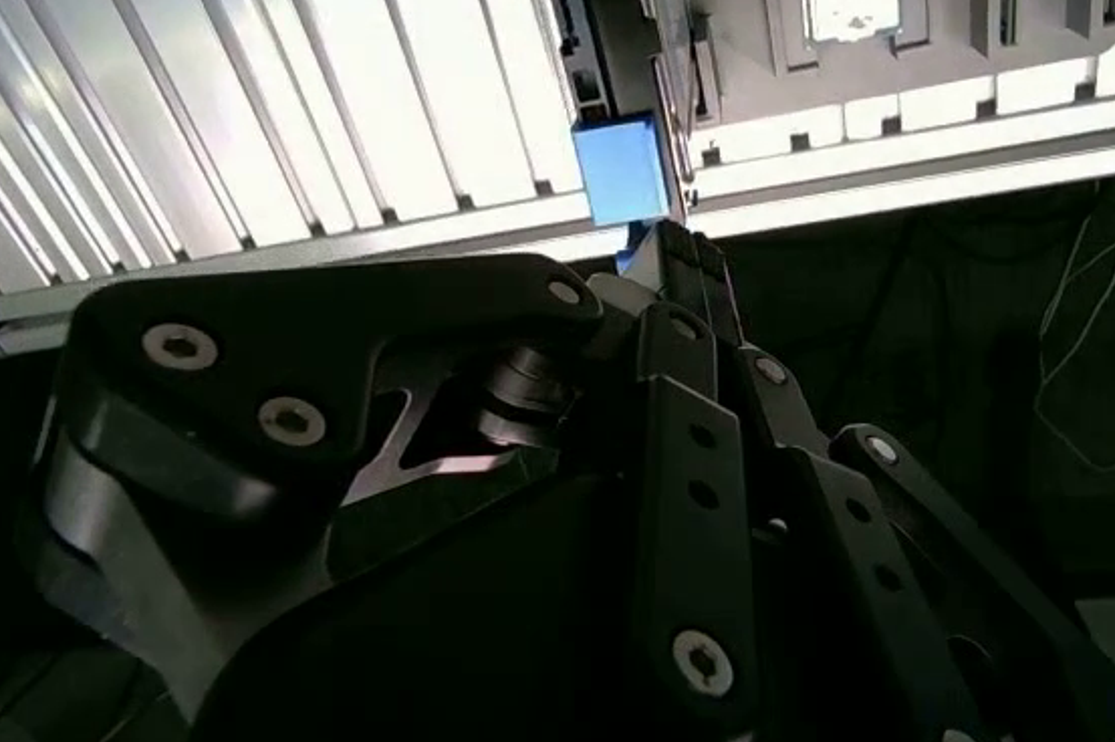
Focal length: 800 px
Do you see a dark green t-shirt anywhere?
no
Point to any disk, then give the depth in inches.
x=617, y=172, 7.9 inches
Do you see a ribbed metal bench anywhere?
yes
